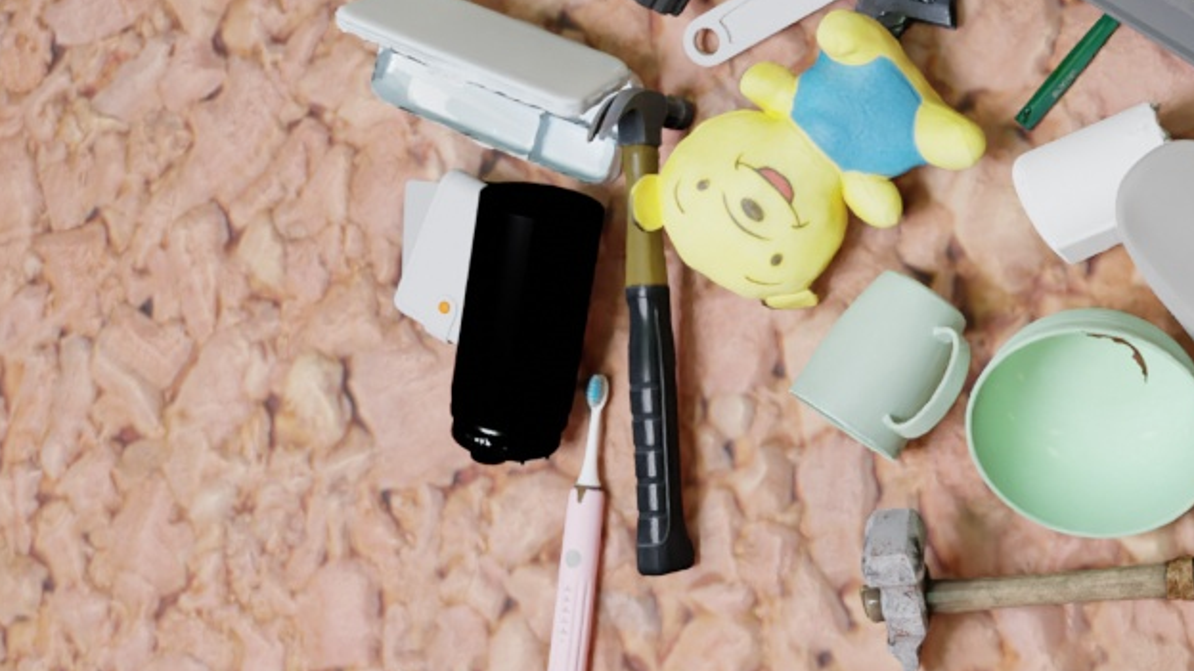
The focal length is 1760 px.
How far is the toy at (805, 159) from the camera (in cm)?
118.0
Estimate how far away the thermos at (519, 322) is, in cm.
121.6
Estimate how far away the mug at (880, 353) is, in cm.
112.6
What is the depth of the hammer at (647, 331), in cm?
119.9
